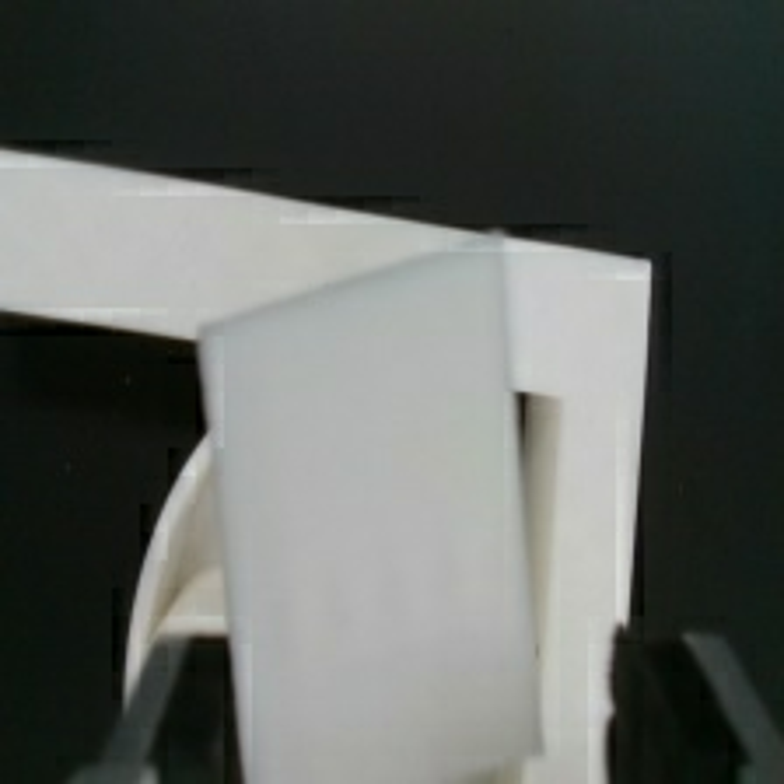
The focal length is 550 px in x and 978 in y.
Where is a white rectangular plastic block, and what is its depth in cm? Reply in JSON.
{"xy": [365, 428], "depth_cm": 6.4}
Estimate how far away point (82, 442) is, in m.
0.159
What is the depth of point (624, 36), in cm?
16.0
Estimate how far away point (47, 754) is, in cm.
16.4
